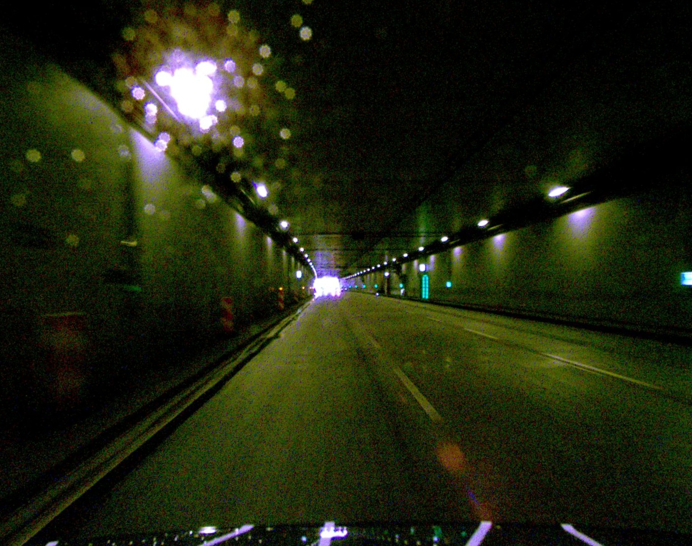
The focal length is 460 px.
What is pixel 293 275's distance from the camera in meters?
40.1

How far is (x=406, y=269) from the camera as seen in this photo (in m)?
58.4

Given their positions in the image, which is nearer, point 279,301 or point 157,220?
point 157,220

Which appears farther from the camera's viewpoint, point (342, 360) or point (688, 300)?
point (688, 300)

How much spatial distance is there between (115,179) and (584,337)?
11.0 m

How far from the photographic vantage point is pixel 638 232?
14.3 metres

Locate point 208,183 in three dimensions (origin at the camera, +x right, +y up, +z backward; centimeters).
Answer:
(-368, 238, -1233)

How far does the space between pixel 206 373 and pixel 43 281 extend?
3713 mm

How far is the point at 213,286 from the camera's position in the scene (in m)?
12.6

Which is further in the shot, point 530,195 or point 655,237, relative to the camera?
point 530,195

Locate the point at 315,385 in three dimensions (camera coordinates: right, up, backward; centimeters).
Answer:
(-52, -190, -768)

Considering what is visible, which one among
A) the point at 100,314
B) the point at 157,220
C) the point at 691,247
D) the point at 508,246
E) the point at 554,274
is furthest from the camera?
the point at 508,246

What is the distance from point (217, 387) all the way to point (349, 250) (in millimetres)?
42645

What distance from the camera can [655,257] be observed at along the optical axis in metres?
13.6

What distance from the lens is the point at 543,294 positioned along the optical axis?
20620 mm

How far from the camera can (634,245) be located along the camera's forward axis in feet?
47.5

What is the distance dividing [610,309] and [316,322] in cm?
1138

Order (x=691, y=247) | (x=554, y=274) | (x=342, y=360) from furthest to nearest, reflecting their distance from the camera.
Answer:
(x=554, y=274) > (x=691, y=247) > (x=342, y=360)

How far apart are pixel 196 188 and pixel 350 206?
34.6 ft

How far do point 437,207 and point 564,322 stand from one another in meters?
9.27

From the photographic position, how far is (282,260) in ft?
102

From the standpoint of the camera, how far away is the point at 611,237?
15.7 meters

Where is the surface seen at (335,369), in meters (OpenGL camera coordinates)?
(-0.21, -1.89, -8.93)
